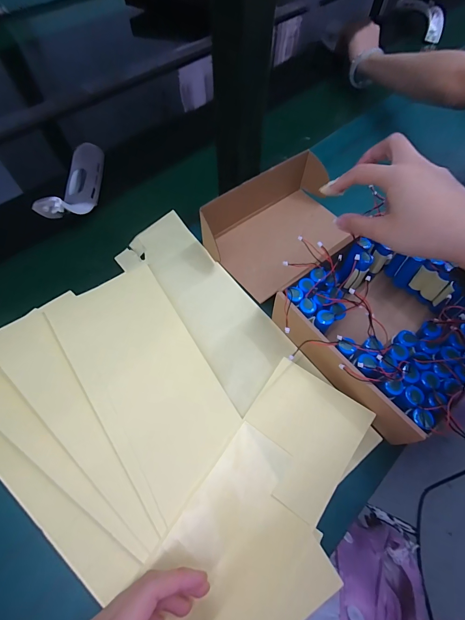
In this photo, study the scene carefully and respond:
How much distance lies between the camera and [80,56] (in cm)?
88.1

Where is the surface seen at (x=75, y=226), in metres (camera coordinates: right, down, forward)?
(-0.241, -0.128, 0.477)

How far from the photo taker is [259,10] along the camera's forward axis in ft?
0.878

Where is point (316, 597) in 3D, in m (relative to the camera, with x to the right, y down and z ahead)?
(0.072, 0.245, 0.252)

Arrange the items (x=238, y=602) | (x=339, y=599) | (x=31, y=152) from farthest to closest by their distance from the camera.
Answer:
(x=31, y=152) → (x=339, y=599) → (x=238, y=602)

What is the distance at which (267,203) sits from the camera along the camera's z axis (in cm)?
46.6

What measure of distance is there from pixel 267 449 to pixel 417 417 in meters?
0.143

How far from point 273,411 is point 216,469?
0.263 feet

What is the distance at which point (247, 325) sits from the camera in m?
0.383

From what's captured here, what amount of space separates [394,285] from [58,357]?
1.416ft

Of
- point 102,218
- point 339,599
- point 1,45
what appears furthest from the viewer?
point 1,45

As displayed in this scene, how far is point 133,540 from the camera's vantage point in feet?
0.901

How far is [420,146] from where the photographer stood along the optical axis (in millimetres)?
592

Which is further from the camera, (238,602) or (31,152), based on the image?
(31,152)

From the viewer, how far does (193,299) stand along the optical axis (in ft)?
1.309

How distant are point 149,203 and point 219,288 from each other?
0.230m

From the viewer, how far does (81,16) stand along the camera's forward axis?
0.835m

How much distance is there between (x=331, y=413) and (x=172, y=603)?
0.208m

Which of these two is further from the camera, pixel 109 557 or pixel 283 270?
pixel 283 270

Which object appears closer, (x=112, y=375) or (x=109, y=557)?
(x=109, y=557)

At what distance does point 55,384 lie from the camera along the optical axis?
0.337 m

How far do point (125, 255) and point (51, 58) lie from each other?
83.2 centimetres

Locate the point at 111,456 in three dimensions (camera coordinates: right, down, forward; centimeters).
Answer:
(-12.0, 14.6, 30.5)
